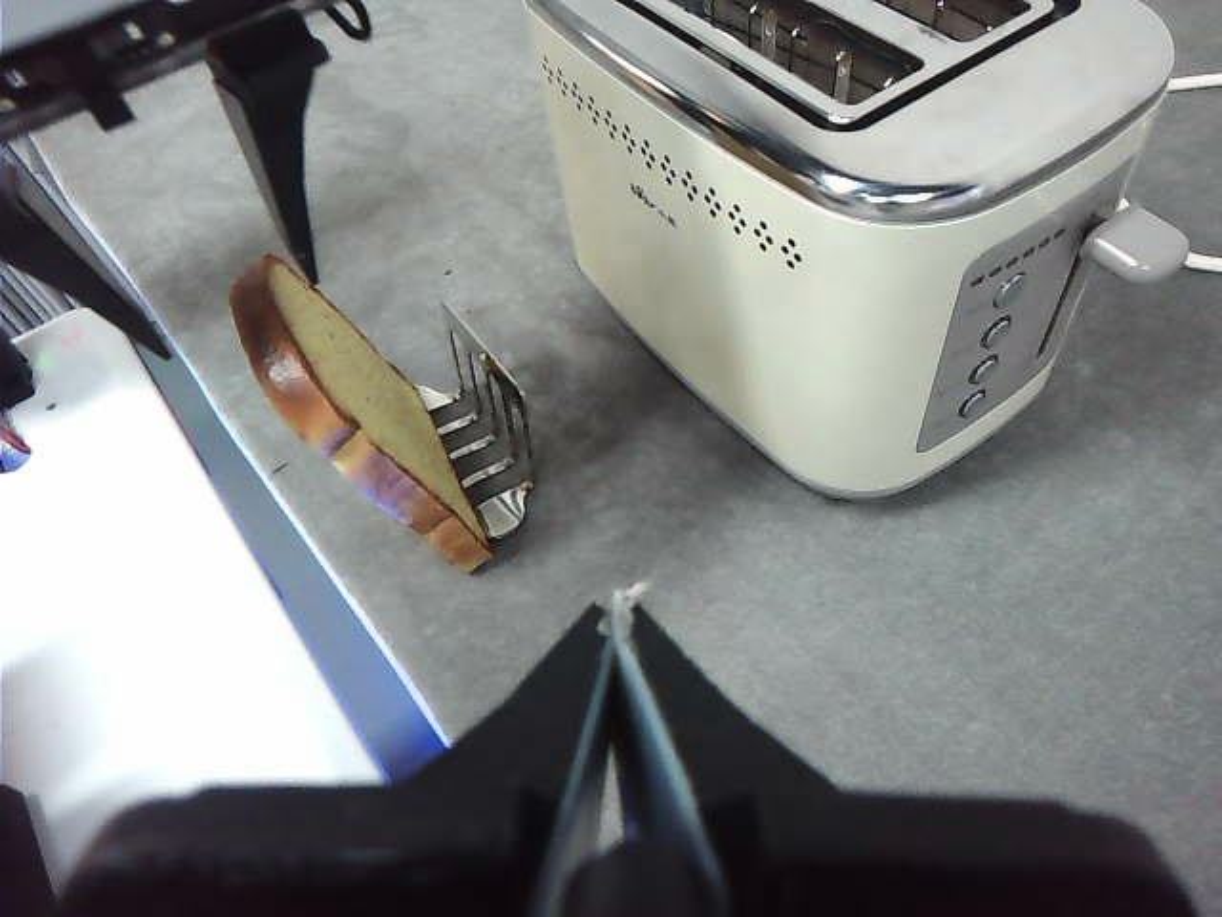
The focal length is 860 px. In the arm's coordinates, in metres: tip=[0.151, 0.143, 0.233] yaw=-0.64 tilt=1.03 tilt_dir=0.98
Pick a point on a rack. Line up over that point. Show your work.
Rack: at (487, 430)
Spot straight below the gripper: (669, 906)
Offset right in the image ≈ -0.087 m
Offset up in the image ≈ 0.219 m
Image right, in the arm's axes = (cos(yaw), sin(yaw)) = (cos(-0.64), sin(-0.64)) = (0.802, -0.597)
Image up, in the arm's axes = (-sin(yaw), cos(yaw)) = (0.597, 0.802)
Move = offset right × image right + offset up × image up = -0.087 × (0.802, -0.597) + 0.219 × (0.597, 0.802) = (0.061, 0.228) m
Target = tip + move = (0.151, 0.143) + (0.061, 0.228) = (0.212, 0.371) m
Length of the move = √(0.061² + 0.228²) = 0.236 m
Already lined up (within 0.02 m)? 0.236 ≥ 0.02, so no
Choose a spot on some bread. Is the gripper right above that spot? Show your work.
Bread: at (354, 409)
Spot straight below the gripper: (669, 906)
Offset right in the image ≈ -0.107 m
Offset up in the image ≈ 0.142 m
Image right, in the arm's axes = (cos(yaw), sin(yaw)) = (cos(-0.64), sin(-0.64)) = (0.802, -0.597)
Image up, in the arm's axes = (-sin(yaw), cos(yaw)) = (0.597, 0.802)
Move = offset right × image right + offset up × image up = -0.107 × (0.802, -0.597) + 0.142 × (0.597, 0.802) = (-0.001, 0.178) m
Target = tip + move = (0.151, 0.143) + (-0.001, 0.178) = (0.150, 0.321) m
Length of the move = √((-0.001)² + 0.178²) = 0.178 m
Lined up (within 0.02 m)? 0.178 ≥ 0.02, so no
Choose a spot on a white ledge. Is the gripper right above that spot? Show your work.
White ledge: at (134, 575)
Spot straight below the gripper: (669, 906)
Offset right in the image ≈ -0.255 m
Offset up in the image ≈ 0.147 m
Image right, in the arm's axes = (cos(yaw), sin(yaw)) = (cos(-0.64), sin(-0.64)) = (0.802, -0.597)
Image up, in the arm's axes = (-sin(yaw), cos(yaw)) = (0.597, 0.802)
Move = offset right × image right + offset up × image up = -0.255 × (0.802, -0.597) + 0.147 × (0.597, 0.802) = (-0.117, 0.270) m
Target = tip + move = (0.151, 0.143) + (-0.117, 0.270) = (0.034, 0.413) m
Length of the move = √((-0.117)² + 0.270²) = 0.294 m
Lined up (within 0.02 m)? 0.294 ≥ 0.02, so no
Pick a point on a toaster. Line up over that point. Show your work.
Toaster: at (841, 230)
Spot straight below the gripper: (669, 906)
Offset right in the image ≈ 0.064 m
Offset up in the image ≈ 0.161 m
Image right, in the arm's axes = (cos(yaw), sin(yaw)) = (cos(-0.64), sin(-0.64)) = (0.802, -0.597)
Image up, in the arm's axes = (-sin(yaw), cos(yaw)) = (0.597, 0.802)
Move = offset right × image right + offset up × image up = 0.064 × (0.802, -0.597) + 0.161 × (0.597, 0.802) = (0.147, 0.091) m
Target = tip + move = (0.151, 0.143) + (0.147, 0.091) = (0.298, 0.234) m
Length of the move = √(0.147² + 0.091²) = 0.173 m
Already lined up (within 0.02 m)? 0.173 ≥ 0.02, so no
